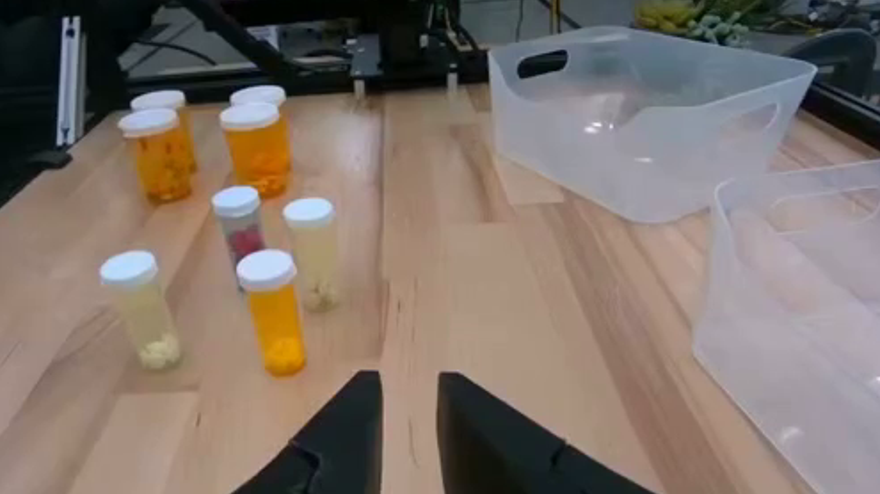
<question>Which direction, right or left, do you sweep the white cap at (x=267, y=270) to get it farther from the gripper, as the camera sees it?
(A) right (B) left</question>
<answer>(B)</answer>
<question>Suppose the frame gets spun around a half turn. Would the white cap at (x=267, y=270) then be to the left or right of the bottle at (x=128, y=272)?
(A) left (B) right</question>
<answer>(A)</answer>
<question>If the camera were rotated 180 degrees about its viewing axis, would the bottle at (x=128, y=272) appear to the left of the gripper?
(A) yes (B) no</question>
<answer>(B)</answer>
